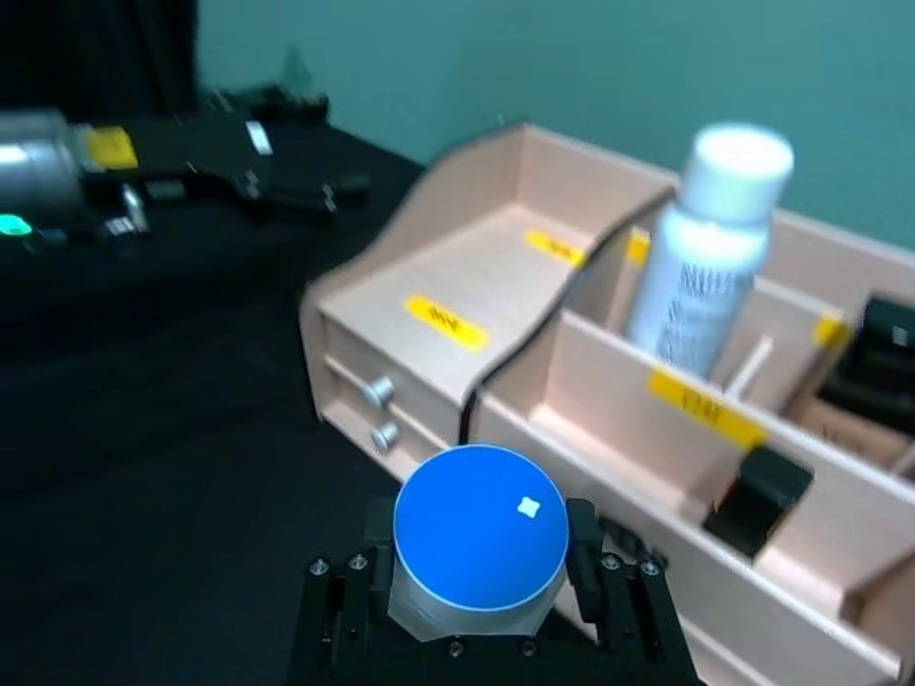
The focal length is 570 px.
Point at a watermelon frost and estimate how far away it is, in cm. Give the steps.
Location: (482, 533)
Endpoints: (393, 539), (567, 549)
Apparent size = √((567 − 393)² + (549 − 539)²) = 174 px
True size ≈ 4.5 cm
Depth = focal length × true size / apparent size = 570 × 4.5 / 174 = 14.7 cm
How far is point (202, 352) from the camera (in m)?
0.39
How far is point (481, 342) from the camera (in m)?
0.28
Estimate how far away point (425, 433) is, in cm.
28.2
